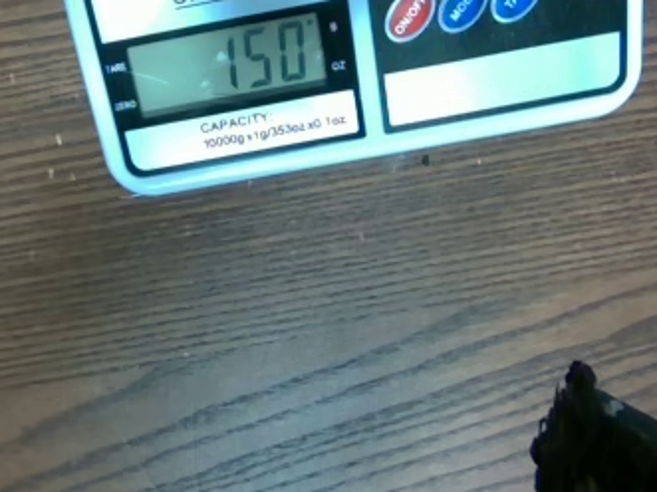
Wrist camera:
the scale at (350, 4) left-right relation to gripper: right
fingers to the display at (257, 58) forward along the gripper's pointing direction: 10.3 centimeters
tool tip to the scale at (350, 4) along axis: 10.5 centimeters
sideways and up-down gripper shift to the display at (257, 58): 0.2 centimeters right, 2.7 centimeters up
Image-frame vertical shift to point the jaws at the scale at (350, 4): up
